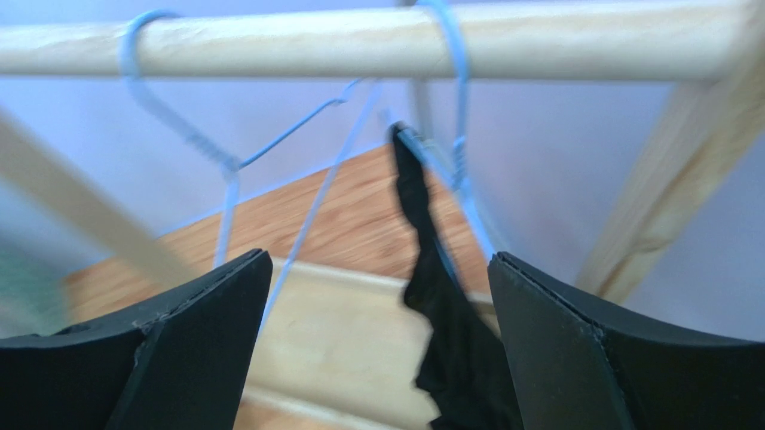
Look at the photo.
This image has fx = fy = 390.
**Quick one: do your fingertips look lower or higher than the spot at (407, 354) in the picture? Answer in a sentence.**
In the picture, the fingertips appear higher than the spot at (407, 354).

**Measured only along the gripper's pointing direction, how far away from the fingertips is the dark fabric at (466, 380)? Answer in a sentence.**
Counting only the direction the gripper points, the dark fabric at (466, 380) is ahead of the jaw tips by 0.061 m.

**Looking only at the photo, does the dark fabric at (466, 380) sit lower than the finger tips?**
Yes.

